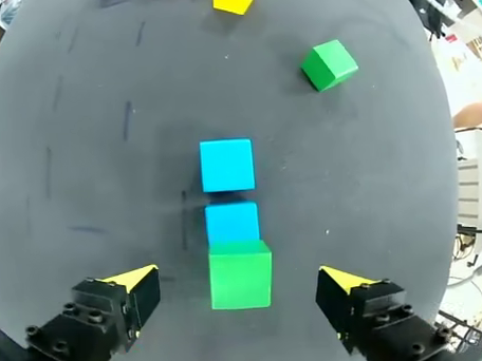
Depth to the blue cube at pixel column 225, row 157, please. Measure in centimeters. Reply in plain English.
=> The camera sees the blue cube at pixel column 225, row 157 at a depth of 13.0 cm.
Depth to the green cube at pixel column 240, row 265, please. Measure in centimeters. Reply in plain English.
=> The camera sees the green cube at pixel column 240, row 265 at a depth of 10.0 cm.
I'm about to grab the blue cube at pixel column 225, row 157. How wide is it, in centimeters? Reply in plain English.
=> Measured across, the blue cube at pixel column 225, row 157 comes to 3.0 cm.
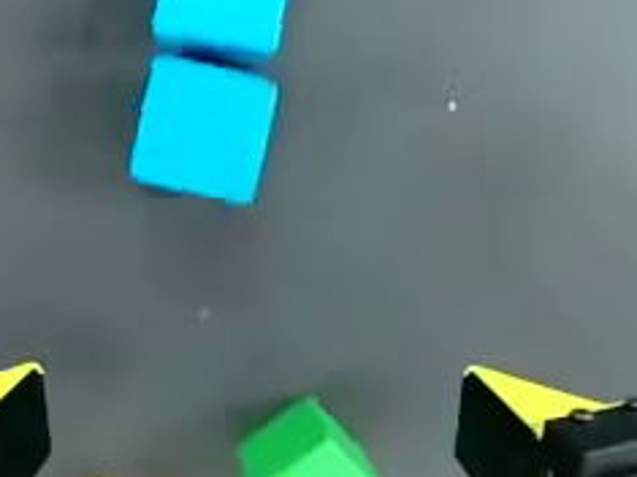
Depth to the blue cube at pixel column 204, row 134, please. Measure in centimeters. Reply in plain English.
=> The camera sees the blue cube at pixel column 204, row 134 at a depth of 13.3 cm.
